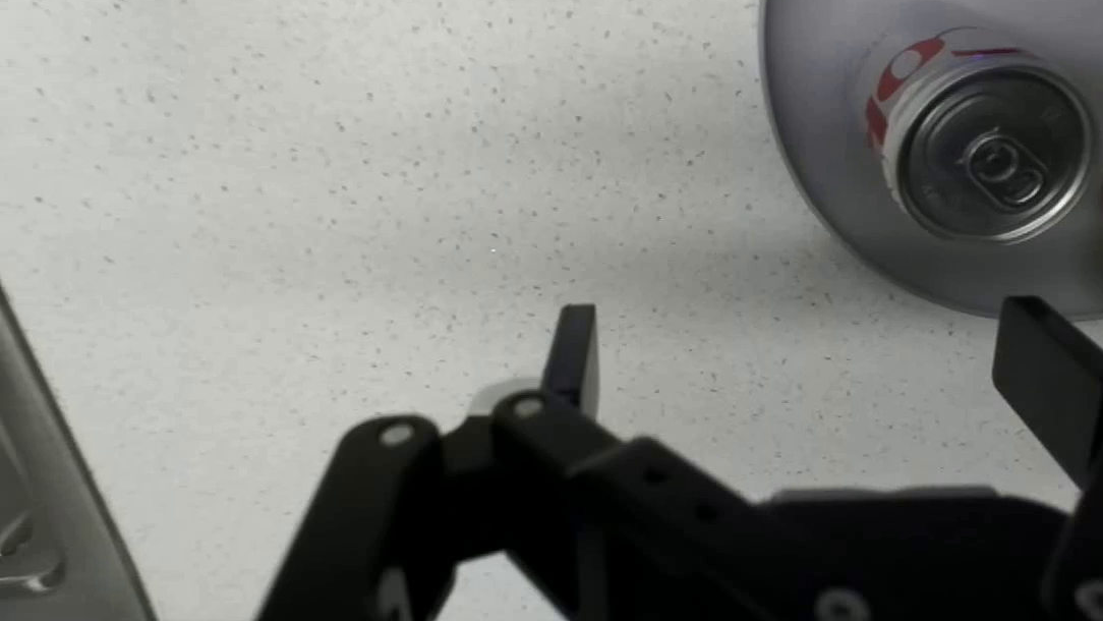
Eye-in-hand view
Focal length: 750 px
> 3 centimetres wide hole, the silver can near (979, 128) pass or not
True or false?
False
